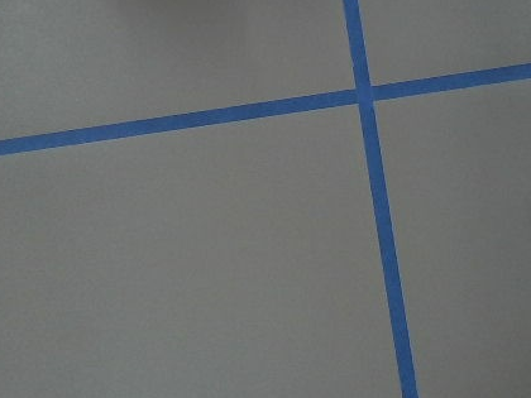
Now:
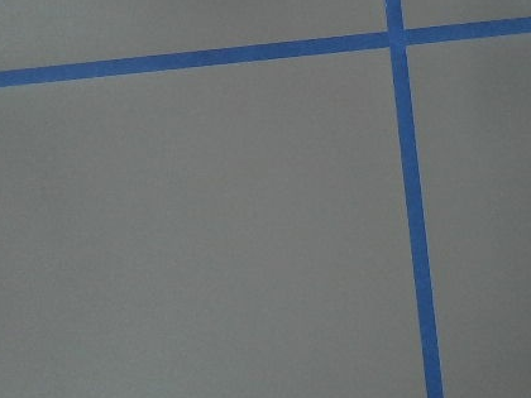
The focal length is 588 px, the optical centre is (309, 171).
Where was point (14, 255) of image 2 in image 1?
[12, 314]
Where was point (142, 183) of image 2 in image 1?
[130, 241]
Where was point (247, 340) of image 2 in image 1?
[234, 387]
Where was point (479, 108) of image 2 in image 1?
[445, 157]
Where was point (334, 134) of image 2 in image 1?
[309, 187]
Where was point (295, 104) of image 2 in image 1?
[271, 160]
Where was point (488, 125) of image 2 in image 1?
[454, 173]
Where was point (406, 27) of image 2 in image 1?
[373, 84]
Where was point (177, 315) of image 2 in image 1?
[167, 365]
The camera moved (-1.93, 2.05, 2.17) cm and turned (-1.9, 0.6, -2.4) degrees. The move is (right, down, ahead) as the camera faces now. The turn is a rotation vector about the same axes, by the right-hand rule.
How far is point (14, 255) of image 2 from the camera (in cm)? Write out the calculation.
Match in image 1: (12, 314)
Lens distortion: small
Without the rotation = (12, 314) rotated by (1.9, -0.6, 2.4) degrees = (1, 282)
Parallax in y = 282 - 255 = 27 px
Pixels from centre = 282 - 171 = 111 px
Depth = (focal length × move down - pixels from centre × move ahead) / parallax = (588 × 2.05 - 111 × 2.17) / 27 = (1205.4 - 240.87) / 27 = 964.53 / 27 = 35.7 cm
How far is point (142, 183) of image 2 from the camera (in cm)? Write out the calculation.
Match in image 1: (130, 241)
Lens distortion: small
Without the rotation = (130, 241) rotated by (1.9, -0.6, 2.4) degrees = (121, 214)
Parallax in y = 214 - 183 = 31 px
Pixels from centre = 214 - 171 = 43 px
Depth = (focal length × move down - pixels from centre × move ahead) / parallax = (588 × 2.05 - 43 × 2.17) / 31 = (1205.4 - 93.31) / 31 = 1112.09 / 31 = 35.9 cm
